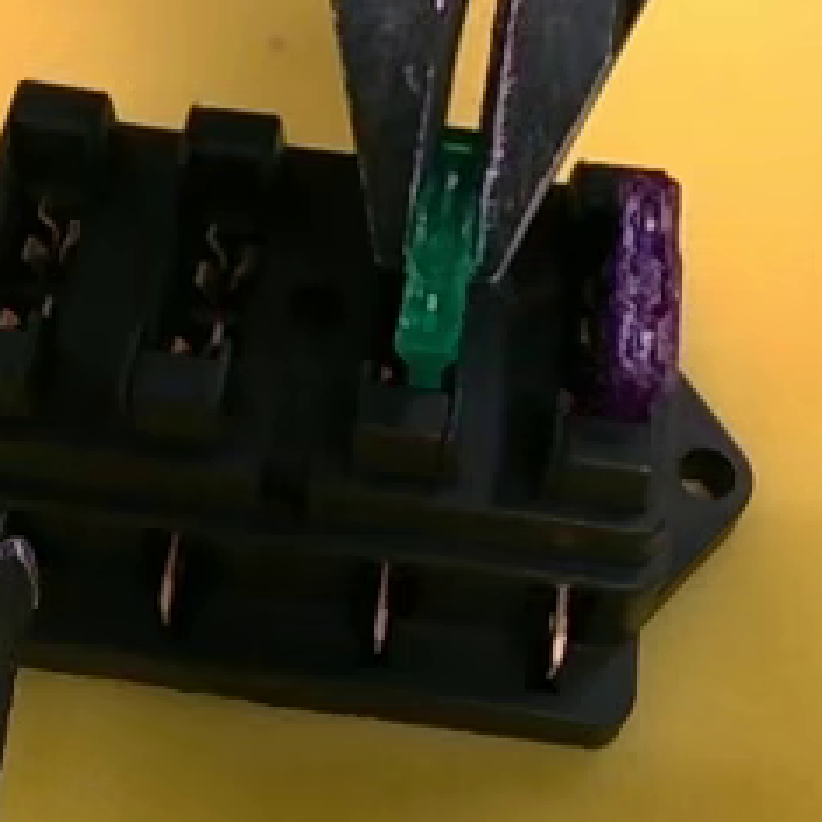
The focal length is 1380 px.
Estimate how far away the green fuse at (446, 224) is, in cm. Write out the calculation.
Real size ≈ 2.1 cm
Edges: (423, 390), (460, 130)
Size in the image = sqrt((460 - 423)^2 + (390 - 130)^2) = 263 px
Depth = focal length * real size / size in the image = 1380 * 2.1 / 263 = 11.0 cm
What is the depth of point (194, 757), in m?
0.126
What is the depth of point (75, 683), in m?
0.128
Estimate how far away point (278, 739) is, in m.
0.127
